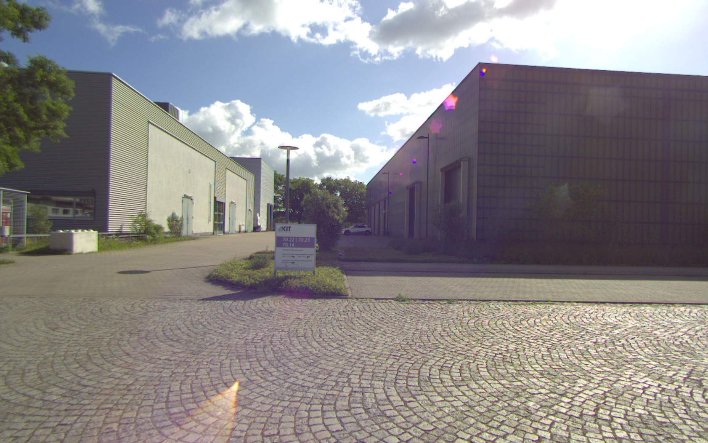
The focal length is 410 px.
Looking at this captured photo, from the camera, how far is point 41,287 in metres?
7.79

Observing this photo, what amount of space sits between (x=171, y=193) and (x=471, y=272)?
2638 centimetres

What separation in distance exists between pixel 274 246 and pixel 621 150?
23.4 m

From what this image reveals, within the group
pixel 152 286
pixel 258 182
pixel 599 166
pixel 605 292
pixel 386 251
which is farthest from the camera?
pixel 258 182

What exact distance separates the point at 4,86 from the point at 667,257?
2361 cm

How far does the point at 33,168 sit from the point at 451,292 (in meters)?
23.3

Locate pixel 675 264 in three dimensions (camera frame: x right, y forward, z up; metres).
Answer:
(12.01, 15.19, -1.54)

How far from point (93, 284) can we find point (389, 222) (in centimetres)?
4686

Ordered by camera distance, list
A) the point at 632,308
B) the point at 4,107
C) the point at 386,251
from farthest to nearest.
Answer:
1. the point at 386,251
2. the point at 4,107
3. the point at 632,308

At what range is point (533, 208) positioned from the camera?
19.4m

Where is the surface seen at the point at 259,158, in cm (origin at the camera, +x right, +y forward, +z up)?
(-1617, 7125, 1042)

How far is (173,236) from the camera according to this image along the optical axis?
84.1 feet

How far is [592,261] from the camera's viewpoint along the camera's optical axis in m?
16.0

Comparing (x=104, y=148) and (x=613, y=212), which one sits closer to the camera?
(x=613, y=212)

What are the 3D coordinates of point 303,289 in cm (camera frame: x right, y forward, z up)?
(-101, 830, -131)

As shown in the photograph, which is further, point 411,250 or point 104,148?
point 104,148

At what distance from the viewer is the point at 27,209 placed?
18.0 m

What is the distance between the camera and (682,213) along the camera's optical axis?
2427cm

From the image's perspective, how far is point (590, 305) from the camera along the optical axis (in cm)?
762

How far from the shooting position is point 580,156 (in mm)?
23883

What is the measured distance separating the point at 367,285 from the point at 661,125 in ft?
81.0

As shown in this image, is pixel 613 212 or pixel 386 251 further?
pixel 613 212

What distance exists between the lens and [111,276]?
9307mm
